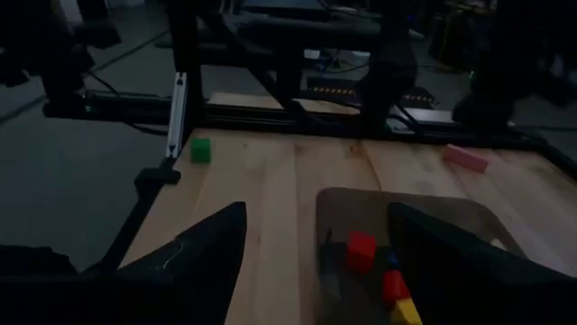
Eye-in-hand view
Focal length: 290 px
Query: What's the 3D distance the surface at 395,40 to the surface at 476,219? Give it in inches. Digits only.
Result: 13
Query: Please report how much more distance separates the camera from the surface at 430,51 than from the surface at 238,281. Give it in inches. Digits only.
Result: 167
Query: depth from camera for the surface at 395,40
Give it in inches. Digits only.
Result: 20
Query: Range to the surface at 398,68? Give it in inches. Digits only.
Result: 20
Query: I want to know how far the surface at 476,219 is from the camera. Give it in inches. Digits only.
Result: 13
